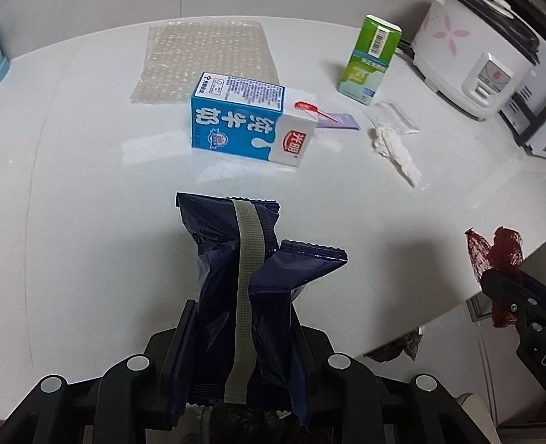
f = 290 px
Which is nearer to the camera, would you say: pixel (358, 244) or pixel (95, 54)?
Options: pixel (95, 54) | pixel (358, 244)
pixel (358, 244)
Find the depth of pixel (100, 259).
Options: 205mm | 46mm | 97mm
205mm
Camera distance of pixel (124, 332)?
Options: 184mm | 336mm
184mm
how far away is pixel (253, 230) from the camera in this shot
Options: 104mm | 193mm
104mm
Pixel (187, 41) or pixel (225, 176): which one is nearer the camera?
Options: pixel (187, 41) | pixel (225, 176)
pixel (225, 176)
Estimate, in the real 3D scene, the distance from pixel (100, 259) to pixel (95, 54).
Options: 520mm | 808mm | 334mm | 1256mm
334mm
